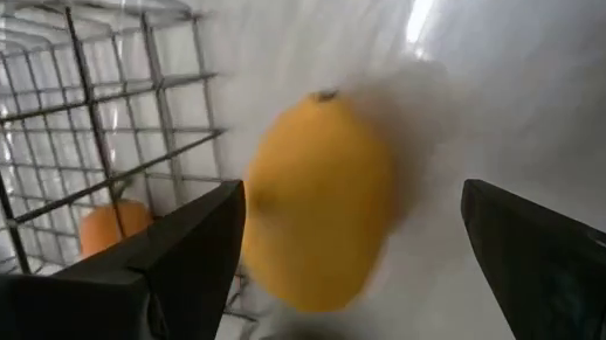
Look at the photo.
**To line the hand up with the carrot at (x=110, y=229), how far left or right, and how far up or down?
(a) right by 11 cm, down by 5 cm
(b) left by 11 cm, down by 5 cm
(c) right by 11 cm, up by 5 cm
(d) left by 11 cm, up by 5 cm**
(b)

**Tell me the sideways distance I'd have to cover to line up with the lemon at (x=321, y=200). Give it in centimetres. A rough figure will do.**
Left by 1 cm.

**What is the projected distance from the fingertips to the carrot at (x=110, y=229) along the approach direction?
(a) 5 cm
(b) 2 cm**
(a)

